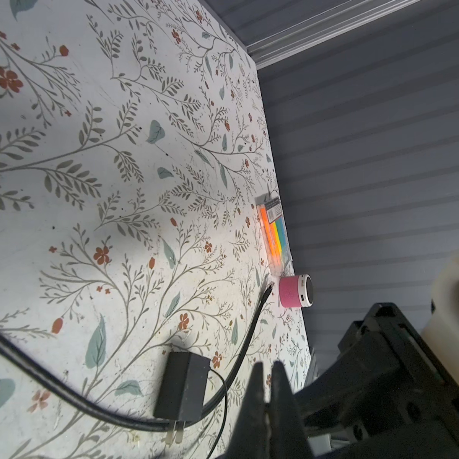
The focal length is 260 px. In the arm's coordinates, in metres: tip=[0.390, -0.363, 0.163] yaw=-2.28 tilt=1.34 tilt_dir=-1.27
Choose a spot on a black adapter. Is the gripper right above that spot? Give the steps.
Black adapter: pixel (179, 405)
Where the gripper would land: (30, 382)
Gap right in the picture ≈ 0.104 m
Gap up in the picture ≈ -0.016 m
Picture right, in the arm's axes = (cos(yaw), sin(yaw)) = (cos(-2.28), sin(-2.28)) = (-0.651, -0.759)
Picture up, in the arm's axes = (-sin(yaw), cos(yaw)) = (0.759, -0.651)
Move = gap right × picture right + gap up × picture up = 0.104 × (-0.651, -0.759) + (-0.016) × (0.759, -0.651) = (-0.080, -0.069) m
Goal = tip + move = (0.390, -0.363) + (-0.080, -0.069) = (0.310, -0.432) m
Length of the move = √((-0.080)² + (-0.069)²) = 0.106 m
Lined up (within 0.02 m)? 0.106 ≥ 0.02, so no
